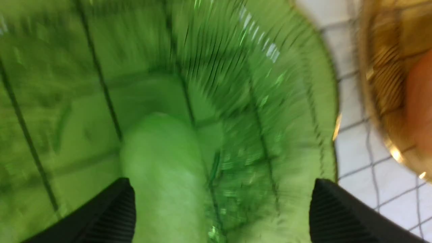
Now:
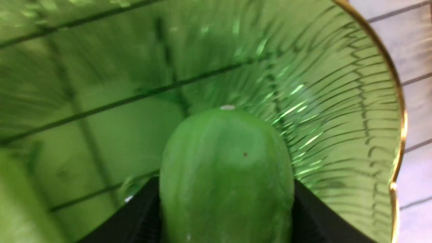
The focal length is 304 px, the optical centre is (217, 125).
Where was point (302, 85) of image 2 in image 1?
[264, 74]
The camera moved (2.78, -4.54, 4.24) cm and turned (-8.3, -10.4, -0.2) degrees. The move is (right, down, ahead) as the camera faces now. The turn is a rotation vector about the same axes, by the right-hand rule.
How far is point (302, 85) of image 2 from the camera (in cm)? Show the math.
Same point in image 1: (264, 74)
Lens distortion: small
With the camera's turn undone = (264, 74) rotated by (8.3, 10.4, 0.2) degrees = (326, 24)
Disparity in y = 24 - 85 = -61 px
Pixels from centre = 24 - 125 = -101 px
Depth = (focal length * move down - pixels from centre * move ahead) / disparity = (304 * (-4.54) - (-101) * 4.24) / (-61) = (-1380.16 - (-428.24)) / (-61) = -951.92 / (-61) = 15.6 cm
